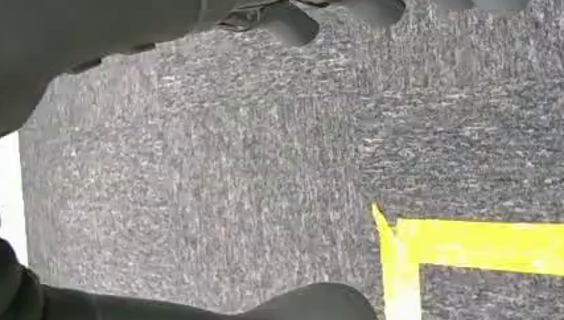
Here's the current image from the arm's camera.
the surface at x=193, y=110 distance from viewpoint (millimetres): 1119
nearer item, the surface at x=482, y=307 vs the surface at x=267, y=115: surface at x=482, y=307
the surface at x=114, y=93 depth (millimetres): 1320
